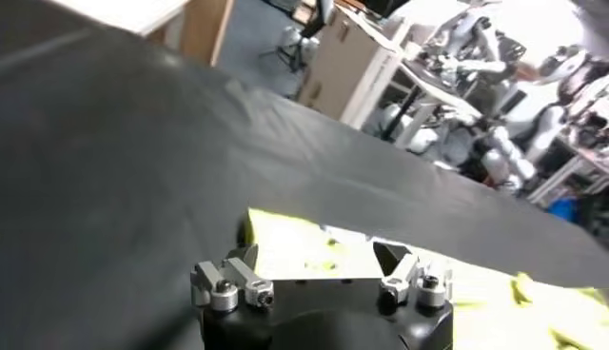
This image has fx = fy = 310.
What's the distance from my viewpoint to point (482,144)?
2.09 meters.
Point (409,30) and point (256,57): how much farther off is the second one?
0.72 meters.
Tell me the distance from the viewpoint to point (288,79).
3.08 meters.
